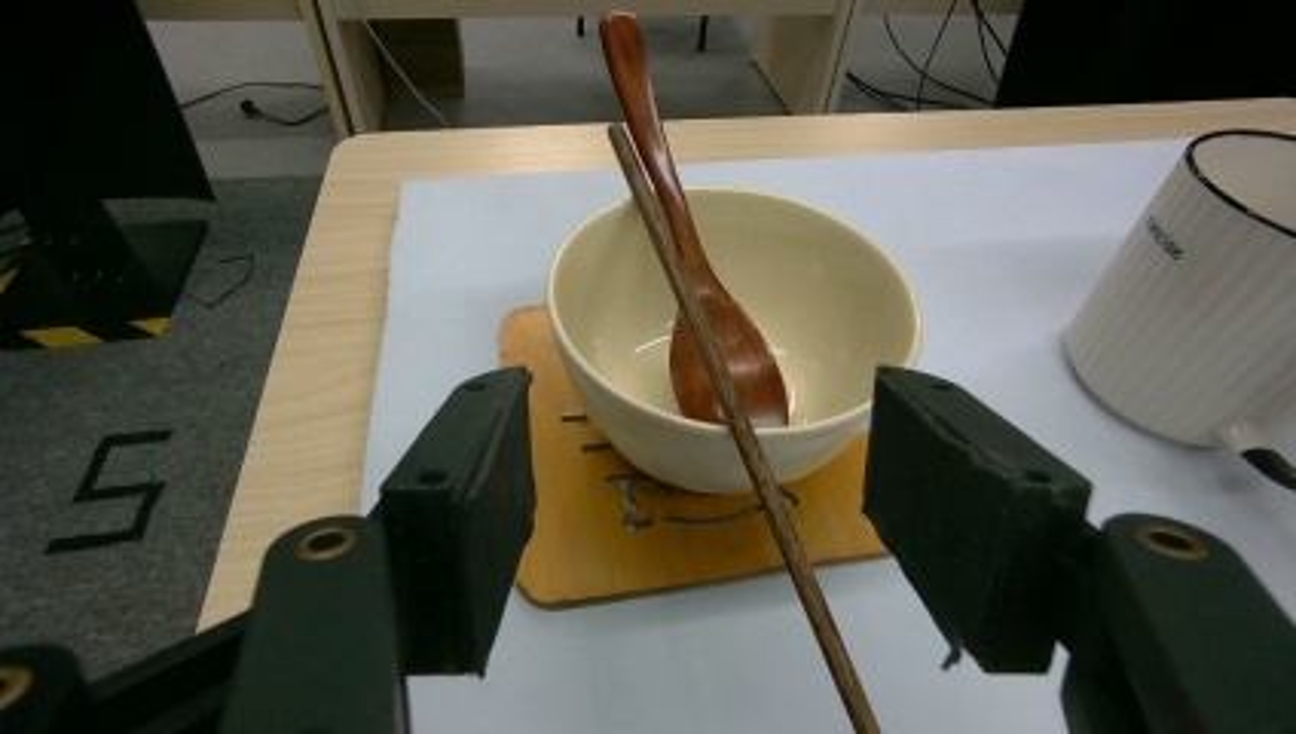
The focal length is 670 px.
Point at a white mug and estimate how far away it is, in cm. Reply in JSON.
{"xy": [1181, 334], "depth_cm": 24.1}
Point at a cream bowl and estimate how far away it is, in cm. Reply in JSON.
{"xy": [826, 295], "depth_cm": 25.6}
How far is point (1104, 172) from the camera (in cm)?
42.5
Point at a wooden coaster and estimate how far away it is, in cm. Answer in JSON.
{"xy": [637, 536], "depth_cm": 22.6}
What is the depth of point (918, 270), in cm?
34.3
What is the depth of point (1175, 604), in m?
0.06
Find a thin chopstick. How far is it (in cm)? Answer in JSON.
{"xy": [722, 383], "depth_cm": 17.8}
